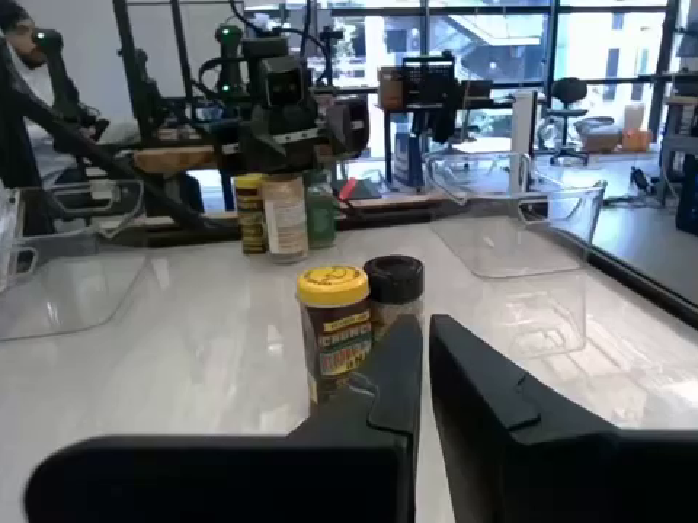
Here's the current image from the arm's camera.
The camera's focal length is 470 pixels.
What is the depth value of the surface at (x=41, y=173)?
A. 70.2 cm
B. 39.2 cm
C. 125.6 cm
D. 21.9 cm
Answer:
A. 70.2 cm
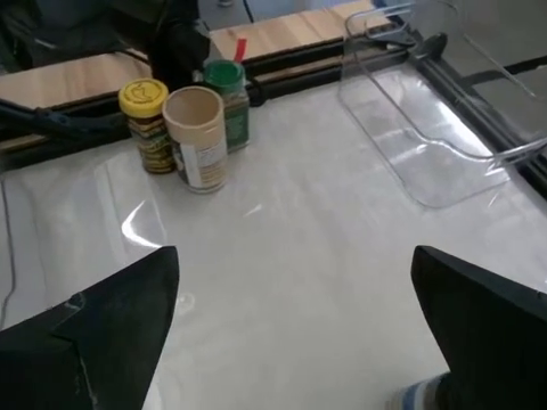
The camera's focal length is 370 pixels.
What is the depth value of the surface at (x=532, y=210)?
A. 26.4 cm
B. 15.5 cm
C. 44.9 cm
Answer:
C. 44.9 cm
